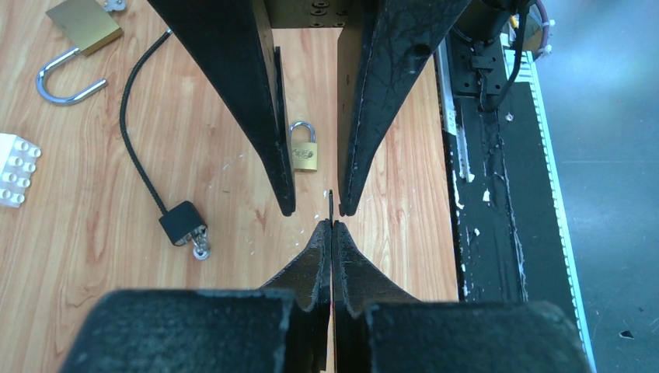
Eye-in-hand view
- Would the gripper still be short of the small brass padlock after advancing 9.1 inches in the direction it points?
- nope
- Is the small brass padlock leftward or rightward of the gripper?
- left
